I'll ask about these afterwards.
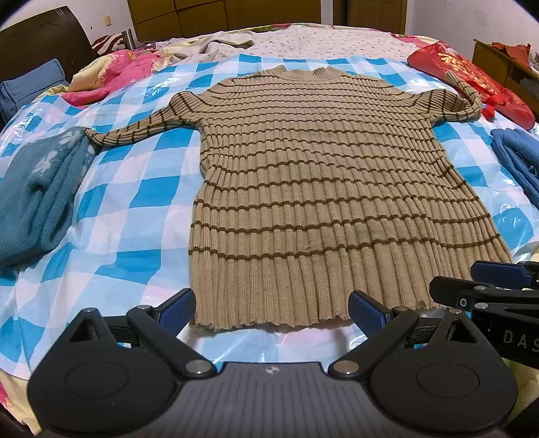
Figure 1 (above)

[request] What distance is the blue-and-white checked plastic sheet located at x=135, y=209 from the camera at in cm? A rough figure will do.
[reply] The blue-and-white checked plastic sheet located at x=135, y=209 lies at roughly 27 cm from the camera.
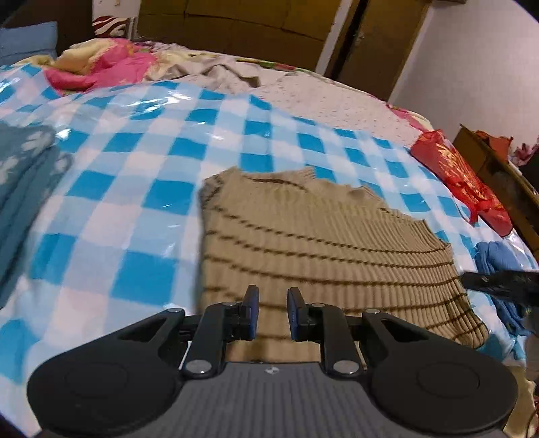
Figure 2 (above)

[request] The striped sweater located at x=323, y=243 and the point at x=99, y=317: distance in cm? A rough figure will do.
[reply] Measured in 3D, the distance from the striped sweater located at x=323, y=243 to the point at x=99, y=317 is 25 cm.
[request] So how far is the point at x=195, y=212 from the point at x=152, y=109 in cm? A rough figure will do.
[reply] The actual distance between the point at x=195, y=212 and the point at x=152, y=109 is close to 29 cm.
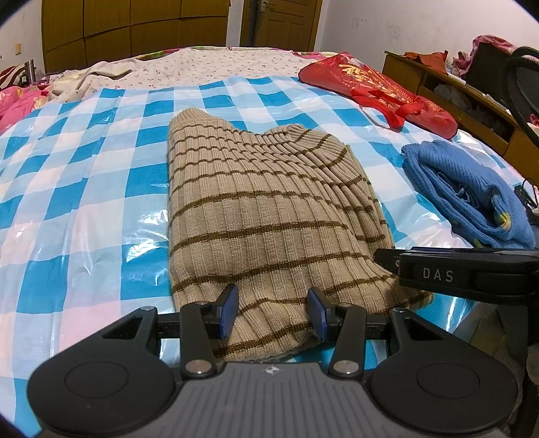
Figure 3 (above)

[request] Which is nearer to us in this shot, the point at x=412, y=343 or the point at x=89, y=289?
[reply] In this photo, of the point at x=412, y=343 and the point at x=89, y=289, the one closer to the camera is the point at x=412, y=343.
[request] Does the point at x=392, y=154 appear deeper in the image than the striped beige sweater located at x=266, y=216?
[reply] yes
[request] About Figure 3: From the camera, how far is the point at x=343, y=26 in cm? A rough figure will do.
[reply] The z-distance from the camera to the point at x=343, y=26 is 192 cm.
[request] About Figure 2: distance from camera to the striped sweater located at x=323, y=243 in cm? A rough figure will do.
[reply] The depth of the striped sweater located at x=323, y=243 is 29 cm.
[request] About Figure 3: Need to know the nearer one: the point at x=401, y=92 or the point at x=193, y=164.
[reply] Of the two, the point at x=401, y=92 and the point at x=193, y=164, the one nearest the camera is the point at x=193, y=164.
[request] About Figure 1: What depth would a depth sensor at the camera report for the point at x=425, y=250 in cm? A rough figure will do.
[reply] Relative to the camera, the point at x=425, y=250 sits at a depth of 20 cm.
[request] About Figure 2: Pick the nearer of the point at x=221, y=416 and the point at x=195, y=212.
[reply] Between the point at x=221, y=416 and the point at x=195, y=212, the one closer to the camera is the point at x=221, y=416.
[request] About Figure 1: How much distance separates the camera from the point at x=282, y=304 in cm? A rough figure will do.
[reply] The camera sees the point at x=282, y=304 at a depth of 19 cm.
